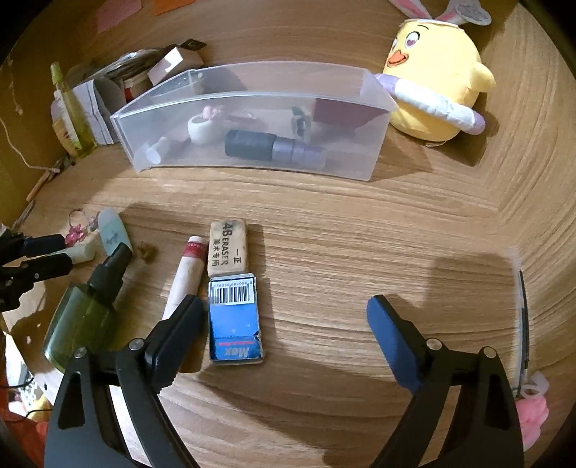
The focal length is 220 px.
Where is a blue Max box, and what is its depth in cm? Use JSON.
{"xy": [235, 323], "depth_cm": 10.8}
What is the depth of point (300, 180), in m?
0.18
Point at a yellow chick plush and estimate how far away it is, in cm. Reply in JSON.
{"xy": [435, 87], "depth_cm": 14.4}
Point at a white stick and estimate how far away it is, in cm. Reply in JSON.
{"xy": [183, 284], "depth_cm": 11.5}
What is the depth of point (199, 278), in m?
0.12
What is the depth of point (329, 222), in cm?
15.6
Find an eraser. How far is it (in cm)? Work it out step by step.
Location: (228, 252)
Endpoints: (208, 249), (247, 247)
Size in the image = √((247 − 208)² + (249 − 247)²) = 39 px
Real size ≈ 2.4 cm
Distance from the camera = focal length × real size ÷ size in the image = 220 × 2.4 ÷ 39 = 13.5 cm
